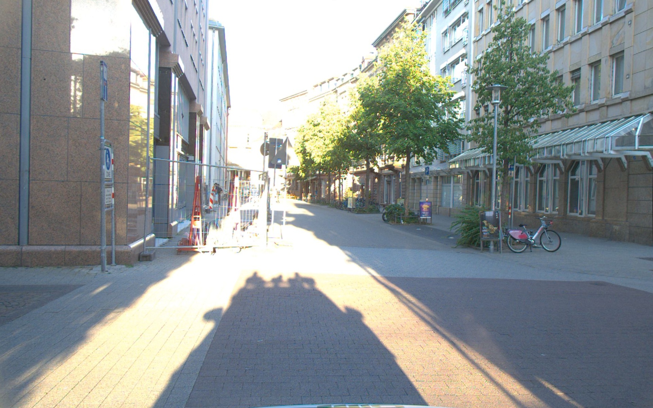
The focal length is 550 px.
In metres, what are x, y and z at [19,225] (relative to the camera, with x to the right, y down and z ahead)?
(-5.80, 0.44, 10.18)

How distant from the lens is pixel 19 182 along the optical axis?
400 inches

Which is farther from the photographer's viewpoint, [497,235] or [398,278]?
[497,235]

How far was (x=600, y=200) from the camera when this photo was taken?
2154 centimetres

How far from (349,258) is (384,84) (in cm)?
2261

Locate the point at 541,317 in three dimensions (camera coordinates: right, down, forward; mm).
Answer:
(2823, 1493, 7378)

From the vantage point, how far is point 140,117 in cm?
1178

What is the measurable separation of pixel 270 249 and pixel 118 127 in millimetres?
5000

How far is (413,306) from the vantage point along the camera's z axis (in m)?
7.93

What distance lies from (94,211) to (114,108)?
1926mm

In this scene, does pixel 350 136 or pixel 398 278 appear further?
pixel 350 136

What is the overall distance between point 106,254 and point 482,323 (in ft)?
21.3

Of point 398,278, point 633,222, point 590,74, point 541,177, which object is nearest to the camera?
point 398,278

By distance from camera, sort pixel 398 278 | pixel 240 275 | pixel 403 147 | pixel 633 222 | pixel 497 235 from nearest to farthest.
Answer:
pixel 240 275
pixel 398 278
pixel 497 235
pixel 633 222
pixel 403 147

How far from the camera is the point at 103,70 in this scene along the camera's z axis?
9398 millimetres

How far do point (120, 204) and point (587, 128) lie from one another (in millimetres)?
18365

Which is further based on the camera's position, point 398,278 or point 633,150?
point 633,150

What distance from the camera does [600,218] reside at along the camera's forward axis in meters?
21.5

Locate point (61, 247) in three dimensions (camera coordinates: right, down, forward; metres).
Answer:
(-5.10, 0.83, 10.34)

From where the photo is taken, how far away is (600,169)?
21482 millimetres

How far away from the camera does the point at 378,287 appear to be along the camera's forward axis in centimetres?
936

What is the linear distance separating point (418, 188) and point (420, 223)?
19.0 m

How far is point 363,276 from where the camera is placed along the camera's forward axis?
35.6 feet
